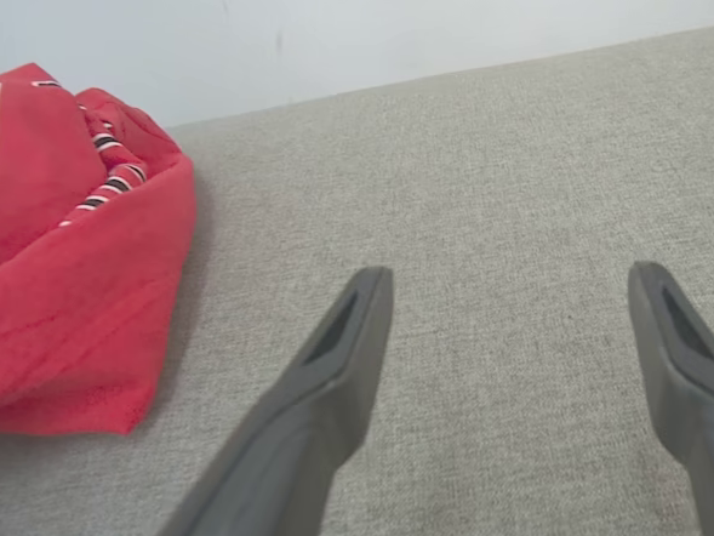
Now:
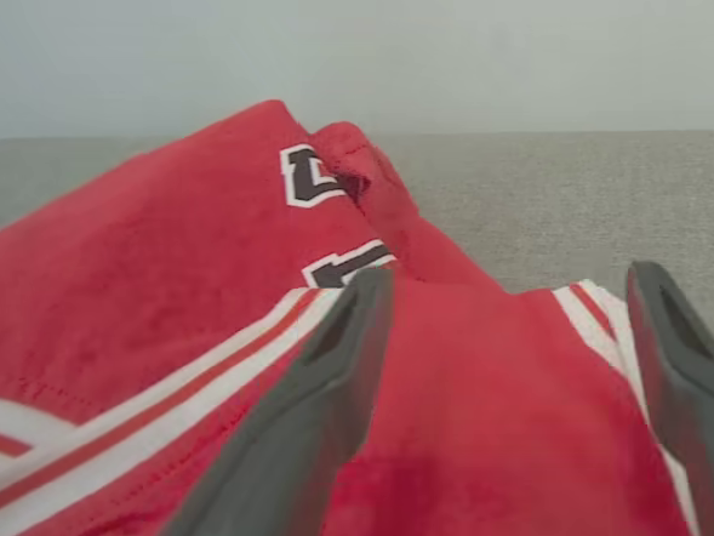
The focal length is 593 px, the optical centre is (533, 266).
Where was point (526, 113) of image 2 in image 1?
[306, 97]
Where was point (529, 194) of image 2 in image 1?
[272, 128]
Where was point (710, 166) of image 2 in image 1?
[419, 87]
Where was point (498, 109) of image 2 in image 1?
[281, 98]
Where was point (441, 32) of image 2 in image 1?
[211, 37]
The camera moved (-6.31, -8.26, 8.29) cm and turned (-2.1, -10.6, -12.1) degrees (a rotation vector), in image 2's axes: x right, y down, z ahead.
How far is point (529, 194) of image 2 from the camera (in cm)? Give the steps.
In image 1: (272, 128)
Lens distortion: small
Without the rotation = (272, 128) rotated by (2.1, 10.6, 12.1) degrees = (426, 75)
Disparity in y = 75 − 194 = -119 px
Pixels from centre = 75 − 266 = -191 px
Depth = (focal length × move down − pixels from centre × move ahead) ÷ disparity = (593 × (-8.26) − (-191) × 8.29) ÷ (-119) = (-4898.18 − (-1583.39)) ÷ (-119) = -3314.79 ÷ (-119) = 27.9 cm
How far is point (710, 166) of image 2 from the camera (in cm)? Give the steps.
In image 1: (419, 87)
Lens distortion: small
Without the rotation = (419, 87) rotated by (2.1, 10.6, 12.1) degrees = (571, 57)
Disparity in x = 571 − 710 = -139 px
Pixels from centre = 571 − 533 = 38 px
Depth = (focal length × move right − pixels from centre × move ahead) ÷ disparity = (593 × (-6.31) − 38 × 8.29) ÷ (-139) = (-3741.83 − 315.02) ÷ (-139) = -4056.85 ÷ (-139) = 29.2 cm
